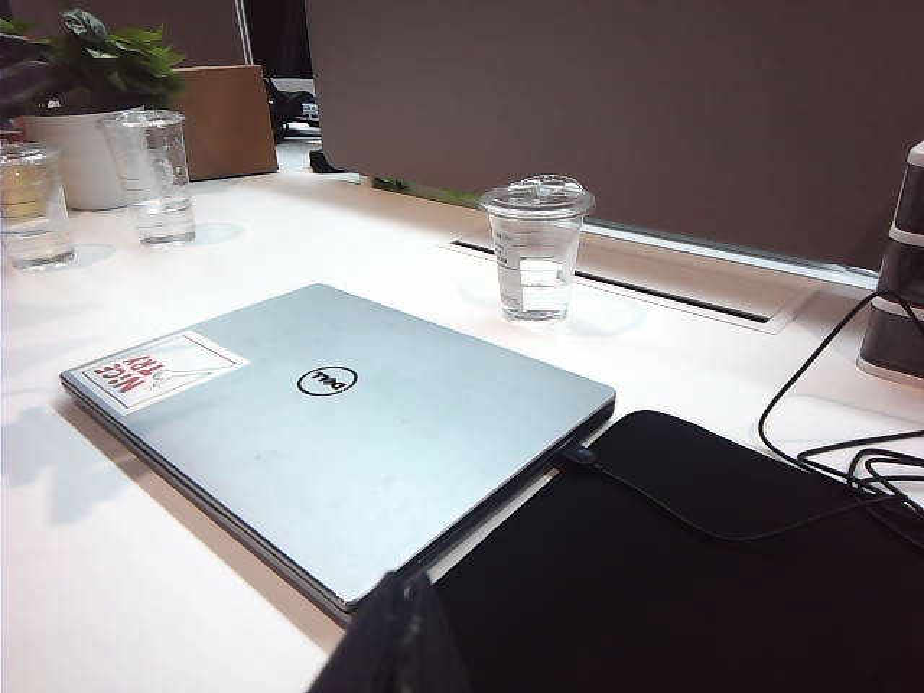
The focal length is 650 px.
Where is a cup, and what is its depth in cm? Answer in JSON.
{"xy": [537, 212], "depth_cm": 51.3}
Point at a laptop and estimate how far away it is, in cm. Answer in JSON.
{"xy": [348, 432], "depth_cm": 39.1}
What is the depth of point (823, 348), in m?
0.515
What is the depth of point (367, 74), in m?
0.963
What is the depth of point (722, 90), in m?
0.635
